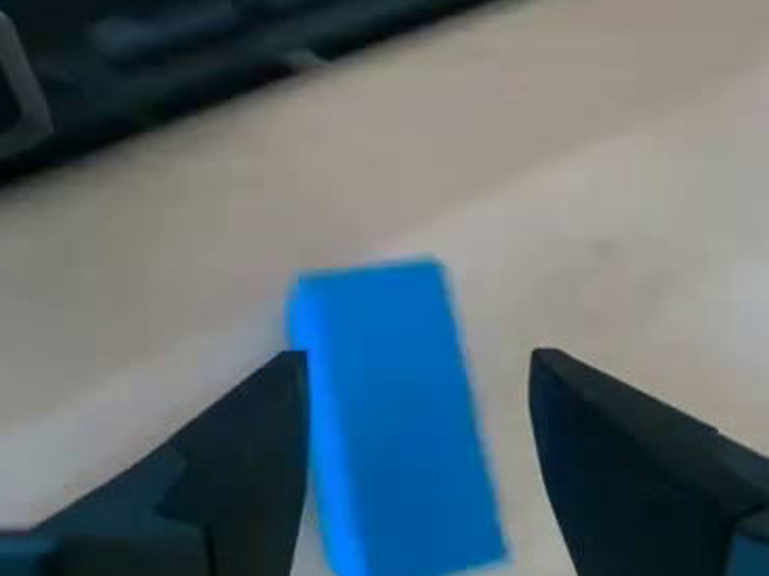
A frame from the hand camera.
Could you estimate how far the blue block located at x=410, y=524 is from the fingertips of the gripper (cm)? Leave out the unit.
2.2

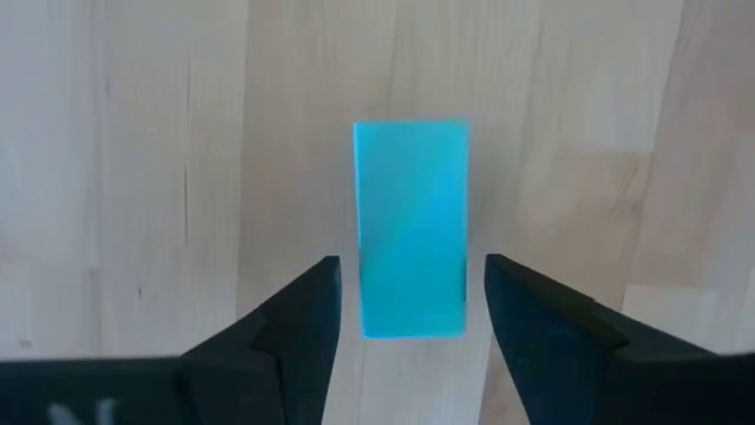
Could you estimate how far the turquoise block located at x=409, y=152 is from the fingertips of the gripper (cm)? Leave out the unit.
3.7

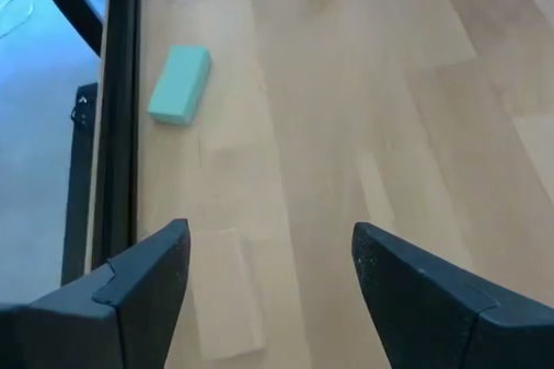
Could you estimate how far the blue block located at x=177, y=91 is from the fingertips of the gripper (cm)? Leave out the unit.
16.9

